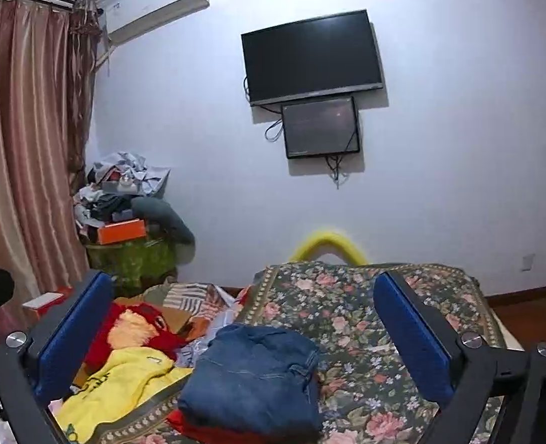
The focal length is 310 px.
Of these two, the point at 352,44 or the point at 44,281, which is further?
the point at 44,281

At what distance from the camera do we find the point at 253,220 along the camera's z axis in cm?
183.5

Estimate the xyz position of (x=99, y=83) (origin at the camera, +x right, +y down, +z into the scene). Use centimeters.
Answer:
(-137.1, -108.3, 199.0)

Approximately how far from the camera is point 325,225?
1.71 meters

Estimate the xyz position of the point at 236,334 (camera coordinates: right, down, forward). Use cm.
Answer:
(-7.4, 24.6, 63.9)

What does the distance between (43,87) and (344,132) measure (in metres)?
1.94

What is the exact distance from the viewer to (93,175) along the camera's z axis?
1.92 meters

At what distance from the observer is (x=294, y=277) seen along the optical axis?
3.092 ft

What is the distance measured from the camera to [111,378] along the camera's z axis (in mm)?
558

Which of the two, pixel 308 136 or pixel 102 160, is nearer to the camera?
pixel 308 136

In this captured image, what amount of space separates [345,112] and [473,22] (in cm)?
96.8

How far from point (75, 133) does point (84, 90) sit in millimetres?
353

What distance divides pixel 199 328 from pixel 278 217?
0.86 metres

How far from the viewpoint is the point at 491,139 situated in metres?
1.31

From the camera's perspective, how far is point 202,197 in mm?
1907

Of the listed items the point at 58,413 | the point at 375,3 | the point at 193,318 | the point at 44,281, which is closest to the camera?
the point at 58,413

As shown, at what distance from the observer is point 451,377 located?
68 mm

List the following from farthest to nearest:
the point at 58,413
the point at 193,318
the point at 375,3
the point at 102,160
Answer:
the point at 102,160, the point at 375,3, the point at 193,318, the point at 58,413

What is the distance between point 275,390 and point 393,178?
134.1 centimetres

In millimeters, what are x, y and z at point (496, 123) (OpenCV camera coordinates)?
(1224, -476, 1280)

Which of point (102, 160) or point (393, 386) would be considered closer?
point (393, 386)

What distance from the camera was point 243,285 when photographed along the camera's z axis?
1954mm

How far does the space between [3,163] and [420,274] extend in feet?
6.95
